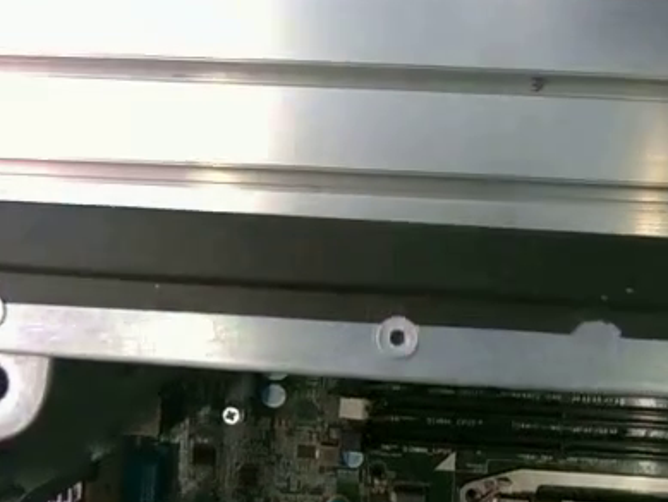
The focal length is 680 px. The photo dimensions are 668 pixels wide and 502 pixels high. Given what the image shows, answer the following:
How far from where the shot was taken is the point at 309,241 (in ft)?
0.262

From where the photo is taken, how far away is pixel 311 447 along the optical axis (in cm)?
22.7

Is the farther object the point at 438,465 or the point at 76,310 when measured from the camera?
the point at 438,465

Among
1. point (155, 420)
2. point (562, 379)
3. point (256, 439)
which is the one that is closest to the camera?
point (562, 379)

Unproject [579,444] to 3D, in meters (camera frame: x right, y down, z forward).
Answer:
(0.081, 0.064, 0.221)

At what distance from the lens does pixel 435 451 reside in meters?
0.225

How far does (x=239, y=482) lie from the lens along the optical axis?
229 millimetres

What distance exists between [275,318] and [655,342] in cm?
4.4

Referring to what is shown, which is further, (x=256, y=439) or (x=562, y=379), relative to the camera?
(x=256, y=439)

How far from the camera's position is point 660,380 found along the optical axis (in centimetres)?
7.8

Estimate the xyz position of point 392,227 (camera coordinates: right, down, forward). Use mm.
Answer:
(7, -3, 80)

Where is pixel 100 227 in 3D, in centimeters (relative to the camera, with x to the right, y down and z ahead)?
(-2.8, -0.3, 8.1)

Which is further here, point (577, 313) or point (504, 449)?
point (504, 449)

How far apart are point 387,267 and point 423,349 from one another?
1.1 cm

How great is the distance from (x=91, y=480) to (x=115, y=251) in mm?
142

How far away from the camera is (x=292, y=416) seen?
0.229 meters

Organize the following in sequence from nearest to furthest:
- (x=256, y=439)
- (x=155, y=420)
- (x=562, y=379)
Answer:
(x=562, y=379)
(x=155, y=420)
(x=256, y=439)

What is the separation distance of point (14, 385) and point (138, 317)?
0.73 inches

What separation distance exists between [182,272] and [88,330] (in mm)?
14

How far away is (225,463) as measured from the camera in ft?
0.754

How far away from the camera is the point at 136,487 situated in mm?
221

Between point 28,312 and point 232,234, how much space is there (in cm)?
2.7

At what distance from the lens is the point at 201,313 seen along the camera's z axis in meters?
0.081
